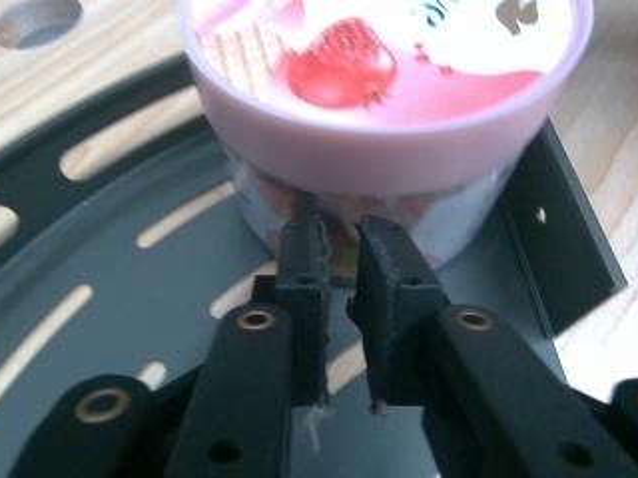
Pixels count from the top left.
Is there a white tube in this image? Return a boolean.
False
Give a pixel on the dark slotted metal plate, and its distance along the optical axis in inches.
(54, 329), 5.4 in
